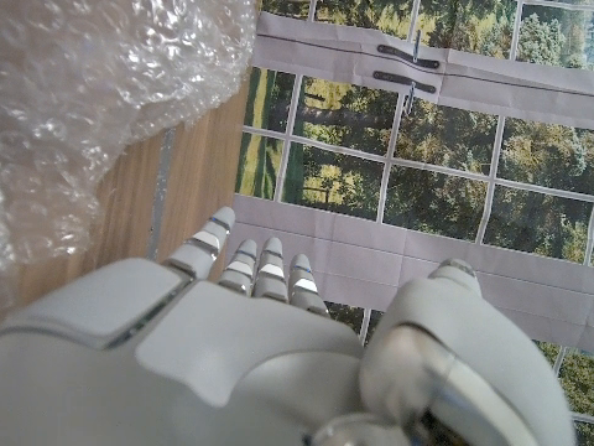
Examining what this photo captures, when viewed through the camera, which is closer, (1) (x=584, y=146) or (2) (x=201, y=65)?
(2) (x=201, y=65)

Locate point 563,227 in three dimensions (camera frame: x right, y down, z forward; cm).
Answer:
(50.5, 0.8, 47.7)

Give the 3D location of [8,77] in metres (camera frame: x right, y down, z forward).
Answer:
(-0.102, -0.048, 0.109)

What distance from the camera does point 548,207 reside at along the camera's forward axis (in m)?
0.483

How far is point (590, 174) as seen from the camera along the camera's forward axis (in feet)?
1.543

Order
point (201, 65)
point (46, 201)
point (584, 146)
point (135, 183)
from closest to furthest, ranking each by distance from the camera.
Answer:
point (46, 201), point (201, 65), point (135, 183), point (584, 146)

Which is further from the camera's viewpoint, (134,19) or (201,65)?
(201,65)

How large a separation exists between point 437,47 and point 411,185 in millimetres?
250

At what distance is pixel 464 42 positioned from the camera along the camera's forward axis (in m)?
0.513

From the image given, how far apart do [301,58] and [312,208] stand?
0.879ft

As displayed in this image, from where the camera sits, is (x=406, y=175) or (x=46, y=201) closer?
(x=46, y=201)

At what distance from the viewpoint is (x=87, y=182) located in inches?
4.65

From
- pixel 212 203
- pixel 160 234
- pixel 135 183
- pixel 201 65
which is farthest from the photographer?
pixel 212 203

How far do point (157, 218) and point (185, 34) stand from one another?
17.1 centimetres

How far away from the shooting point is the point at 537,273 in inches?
19.10

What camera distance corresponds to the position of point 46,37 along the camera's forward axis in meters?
0.104

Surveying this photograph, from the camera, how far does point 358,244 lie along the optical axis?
509 millimetres

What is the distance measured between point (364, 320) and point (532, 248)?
0.345 meters

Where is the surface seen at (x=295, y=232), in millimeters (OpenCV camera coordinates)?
(-1, 17, 512)

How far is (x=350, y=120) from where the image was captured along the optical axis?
52.7cm

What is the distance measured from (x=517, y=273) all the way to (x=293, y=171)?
1.529 ft

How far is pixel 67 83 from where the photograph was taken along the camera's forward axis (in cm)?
11.2
